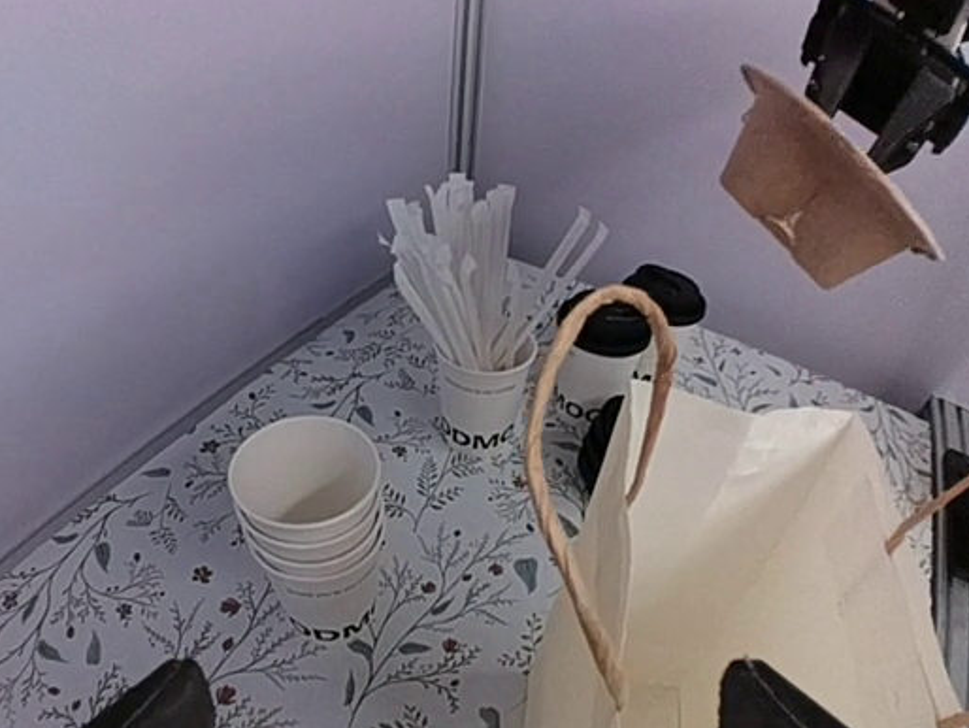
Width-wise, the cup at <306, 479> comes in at 0.089 m.
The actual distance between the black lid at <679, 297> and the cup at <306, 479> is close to 0.402 m.
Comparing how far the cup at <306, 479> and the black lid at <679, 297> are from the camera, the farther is the black lid.
